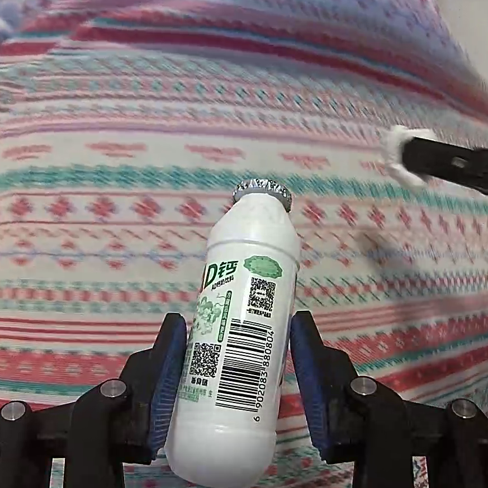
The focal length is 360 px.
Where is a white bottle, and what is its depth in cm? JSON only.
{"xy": [221, 441], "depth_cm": 8.3}
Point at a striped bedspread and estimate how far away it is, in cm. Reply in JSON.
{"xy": [159, 77], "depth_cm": 29.0}
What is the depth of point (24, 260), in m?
0.199
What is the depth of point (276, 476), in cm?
17.6
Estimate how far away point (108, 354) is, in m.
0.188
